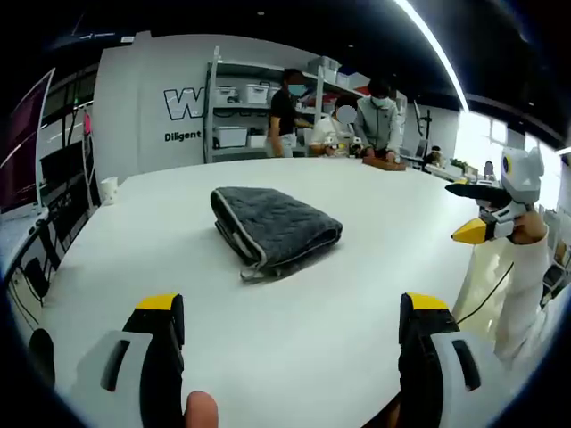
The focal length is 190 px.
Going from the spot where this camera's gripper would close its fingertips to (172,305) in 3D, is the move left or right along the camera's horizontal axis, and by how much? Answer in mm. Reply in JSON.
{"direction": "left", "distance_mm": 63}

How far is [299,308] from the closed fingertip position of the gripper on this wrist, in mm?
111

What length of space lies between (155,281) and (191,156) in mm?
2594

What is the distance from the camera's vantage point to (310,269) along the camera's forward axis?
279 millimetres

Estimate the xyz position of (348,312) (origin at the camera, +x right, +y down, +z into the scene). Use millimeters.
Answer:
(74, 123, 205)

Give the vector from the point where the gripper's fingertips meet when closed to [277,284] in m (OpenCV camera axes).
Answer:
(-0.013, 0.046, 0.123)

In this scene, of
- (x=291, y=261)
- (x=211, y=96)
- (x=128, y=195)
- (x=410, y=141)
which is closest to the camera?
(x=291, y=261)

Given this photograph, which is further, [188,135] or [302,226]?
[188,135]

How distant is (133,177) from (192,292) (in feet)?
3.138

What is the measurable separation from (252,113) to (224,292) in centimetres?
292.0

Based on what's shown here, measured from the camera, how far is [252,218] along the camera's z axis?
0.302 metres

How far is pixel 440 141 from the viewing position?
3.925 meters

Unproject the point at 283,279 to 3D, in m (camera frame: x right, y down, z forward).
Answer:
(-0.009, 0.093, 0.258)

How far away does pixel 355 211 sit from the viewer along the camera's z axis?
0.497 metres

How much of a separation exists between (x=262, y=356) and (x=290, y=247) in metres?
0.155

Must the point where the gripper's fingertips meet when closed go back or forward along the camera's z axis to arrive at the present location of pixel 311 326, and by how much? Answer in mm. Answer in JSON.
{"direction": "forward", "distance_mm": 63}

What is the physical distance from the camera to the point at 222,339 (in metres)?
0.161

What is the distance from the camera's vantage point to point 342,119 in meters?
1.615

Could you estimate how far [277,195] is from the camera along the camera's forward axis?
0.371 metres

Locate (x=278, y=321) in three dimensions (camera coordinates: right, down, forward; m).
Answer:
(-0.012, 0.123, 0.192)

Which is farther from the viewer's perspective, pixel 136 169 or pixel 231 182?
pixel 136 169

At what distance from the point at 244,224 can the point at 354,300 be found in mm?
197

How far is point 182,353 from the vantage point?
0.132 meters

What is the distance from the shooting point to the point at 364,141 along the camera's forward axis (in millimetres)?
1708

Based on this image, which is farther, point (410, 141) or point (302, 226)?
point (410, 141)

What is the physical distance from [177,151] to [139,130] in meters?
0.676

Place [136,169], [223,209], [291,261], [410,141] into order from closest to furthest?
[291,261], [223,209], [136,169], [410,141]
